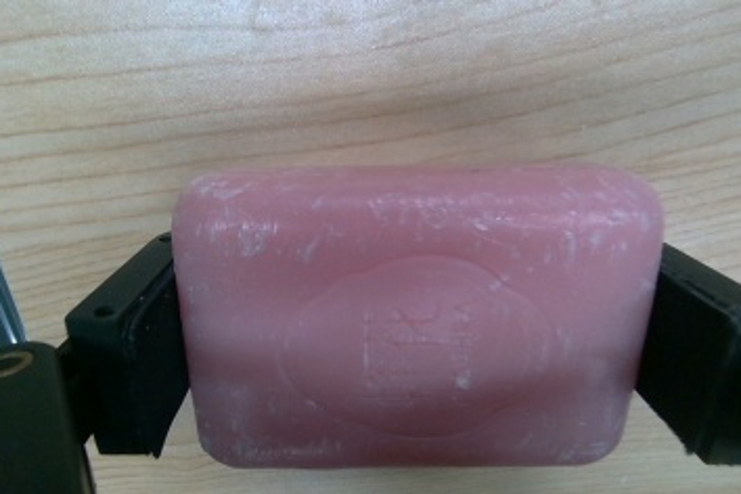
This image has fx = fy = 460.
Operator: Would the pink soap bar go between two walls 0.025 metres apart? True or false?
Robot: False.
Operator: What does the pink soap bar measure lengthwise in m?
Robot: Around 0.076 metres.
